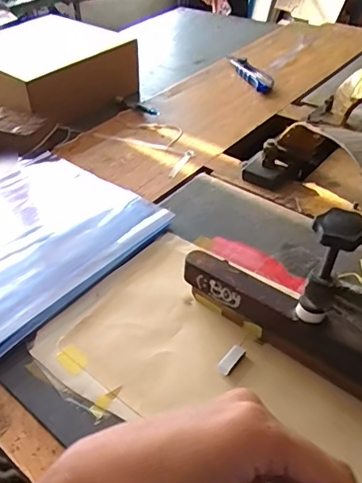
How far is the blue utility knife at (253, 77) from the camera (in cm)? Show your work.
Edges: (228, 58), (272, 89)
Physical size across the line of sight ~ 10.7 cm
Size in pixels = sqrt((272 - 228)**2 + (89 - 58)**2) = 54 px
Focal length ~ 450 px
Depth = focal length * physical size / size in pixels = 450 * 10.7 / 54 = 89.2 cm
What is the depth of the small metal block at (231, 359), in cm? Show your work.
Edges: (242, 346), (219, 373)
Physical size across the line of sight ~ 3.1 cm
Size in pixels = sqrt((242 - 219)**2 + (373 - 346)**2) = 35 px
Depth = focal length * physical size / size in pixels = 450 * 3.1 / 35 = 39.9 cm
